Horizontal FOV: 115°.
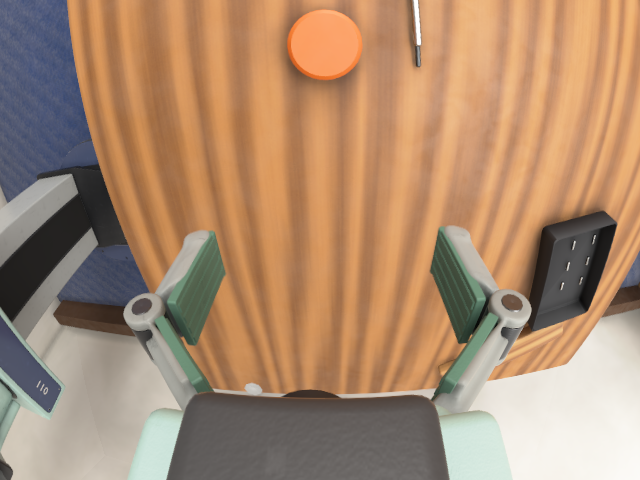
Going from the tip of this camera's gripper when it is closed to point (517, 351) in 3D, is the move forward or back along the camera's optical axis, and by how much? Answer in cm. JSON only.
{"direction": "forward", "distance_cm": 36.4}

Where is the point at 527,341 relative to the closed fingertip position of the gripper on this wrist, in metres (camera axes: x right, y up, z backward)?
(0.382, -0.183, -0.347)

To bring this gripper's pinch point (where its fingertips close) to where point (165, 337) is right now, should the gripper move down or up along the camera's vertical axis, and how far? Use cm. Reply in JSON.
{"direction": "down", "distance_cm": 2.4}

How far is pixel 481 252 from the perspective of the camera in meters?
0.396

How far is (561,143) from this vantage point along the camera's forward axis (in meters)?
0.300

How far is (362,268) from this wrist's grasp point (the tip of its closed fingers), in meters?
0.286

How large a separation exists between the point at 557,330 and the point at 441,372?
24.3cm

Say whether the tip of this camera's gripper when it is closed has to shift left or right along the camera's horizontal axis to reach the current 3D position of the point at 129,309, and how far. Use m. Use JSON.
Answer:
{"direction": "left", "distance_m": 0.066}

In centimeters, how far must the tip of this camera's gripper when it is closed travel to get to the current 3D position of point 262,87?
22.6

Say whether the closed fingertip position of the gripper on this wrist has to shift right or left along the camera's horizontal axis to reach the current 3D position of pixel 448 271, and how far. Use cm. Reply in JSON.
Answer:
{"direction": "right", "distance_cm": 4.7}

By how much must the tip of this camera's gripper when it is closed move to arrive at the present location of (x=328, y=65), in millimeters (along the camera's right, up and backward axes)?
(5, 157, -113)

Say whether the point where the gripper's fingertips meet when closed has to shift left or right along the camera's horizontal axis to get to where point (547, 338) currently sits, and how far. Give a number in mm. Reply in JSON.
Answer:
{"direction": "right", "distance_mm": 434}

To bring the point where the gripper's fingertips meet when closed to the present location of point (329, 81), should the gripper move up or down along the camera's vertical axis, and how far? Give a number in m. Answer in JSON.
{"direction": "up", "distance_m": 0.159}

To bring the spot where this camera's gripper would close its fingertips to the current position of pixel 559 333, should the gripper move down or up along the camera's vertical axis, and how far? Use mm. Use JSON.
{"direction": "down", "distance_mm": 176}

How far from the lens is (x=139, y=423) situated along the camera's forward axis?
1.067 meters

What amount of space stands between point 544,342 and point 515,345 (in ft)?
0.248

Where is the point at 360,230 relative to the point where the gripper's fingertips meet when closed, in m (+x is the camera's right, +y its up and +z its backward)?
(0.046, 0.016, -0.245)

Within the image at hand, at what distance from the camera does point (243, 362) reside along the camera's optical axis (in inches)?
21.85

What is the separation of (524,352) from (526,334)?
0.058 metres

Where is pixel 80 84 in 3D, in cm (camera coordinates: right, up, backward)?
(-28.6, 18.6, -27.2)
